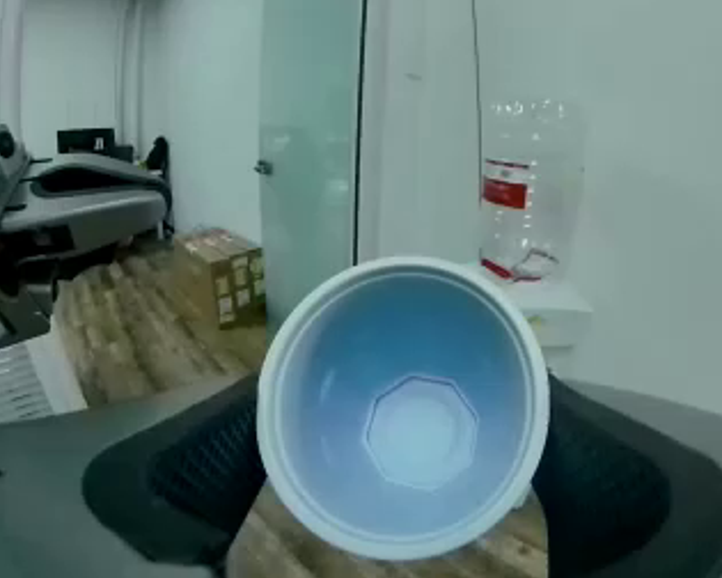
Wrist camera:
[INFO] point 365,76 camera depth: 896 millimeters
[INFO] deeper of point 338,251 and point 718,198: point 338,251
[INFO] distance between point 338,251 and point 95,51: 3501 millimeters
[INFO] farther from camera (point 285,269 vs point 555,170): point 285,269
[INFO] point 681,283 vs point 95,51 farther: point 95,51
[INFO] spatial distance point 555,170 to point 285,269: 1319 millimeters
